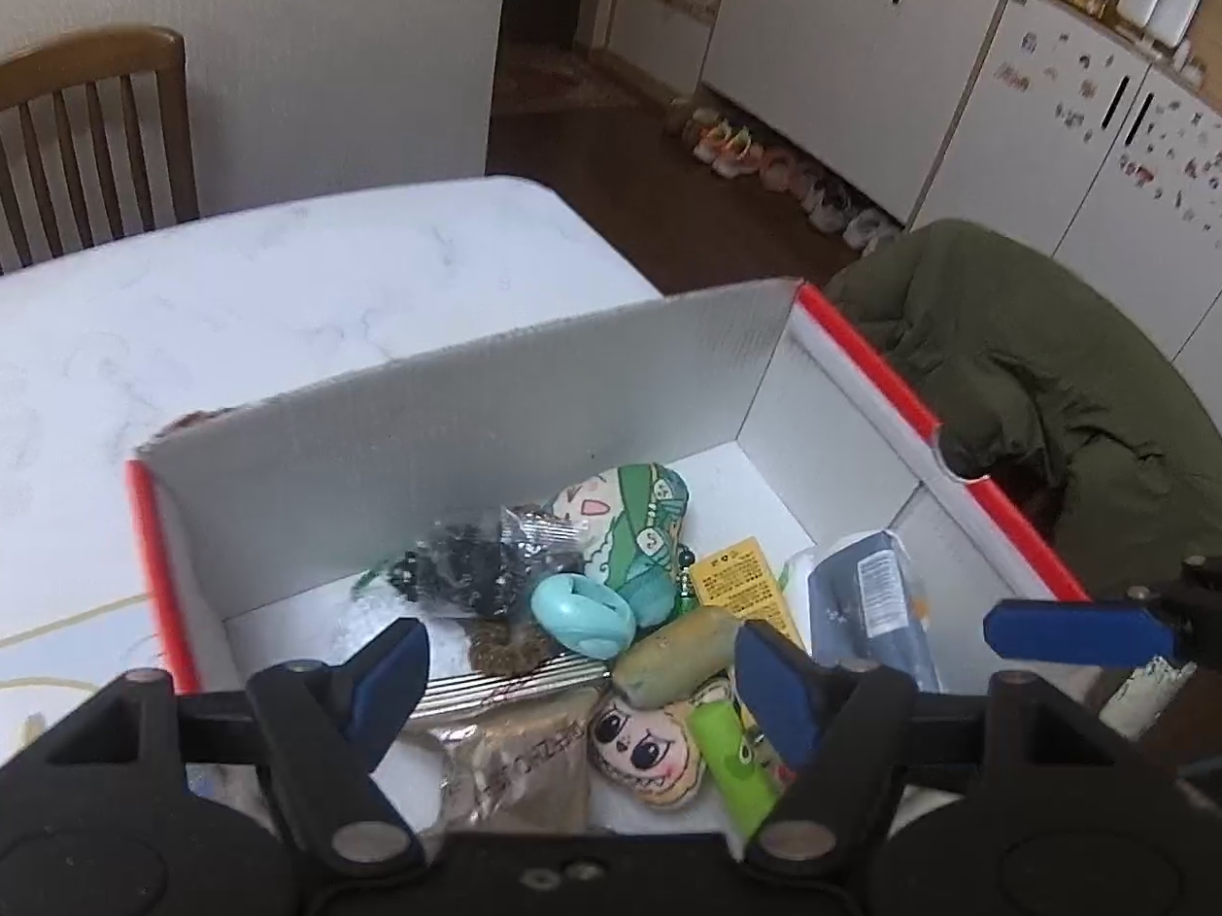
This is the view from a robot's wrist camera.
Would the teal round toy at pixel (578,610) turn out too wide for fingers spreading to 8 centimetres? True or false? False
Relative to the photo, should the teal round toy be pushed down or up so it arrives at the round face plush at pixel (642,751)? down
